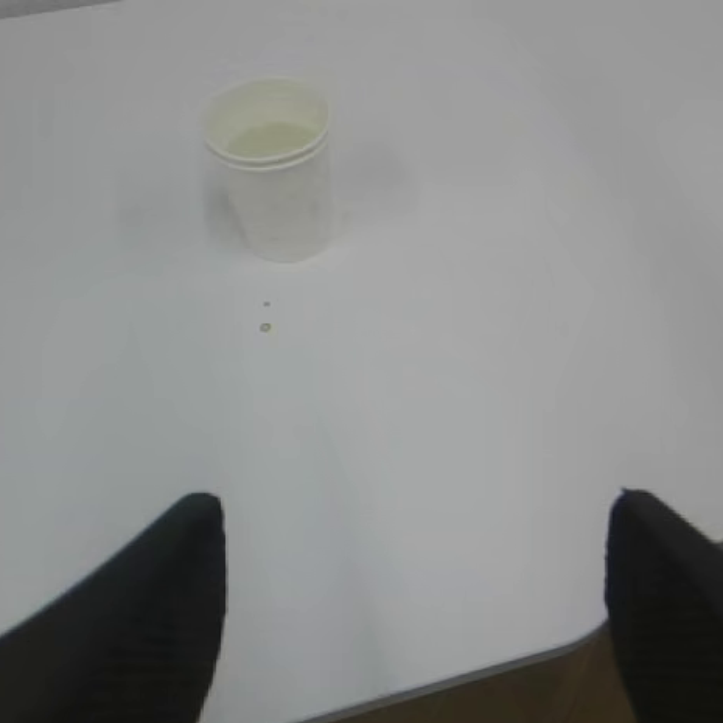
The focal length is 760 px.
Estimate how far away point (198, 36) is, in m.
0.629
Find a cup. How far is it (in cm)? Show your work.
Position in the image: (263, 125)
Opposite edges: (264, 80), (270, 260)
Size in pixels = √((270 − 264)² + (260 − 80)²) = 180 px
True size ≈ 10.5 cm
Distance from the camera = focal length × true size ÷ size in pixels = 760 × 10.5 ÷ 180 = 44.3 cm
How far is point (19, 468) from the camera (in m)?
0.394
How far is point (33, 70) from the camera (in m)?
0.610
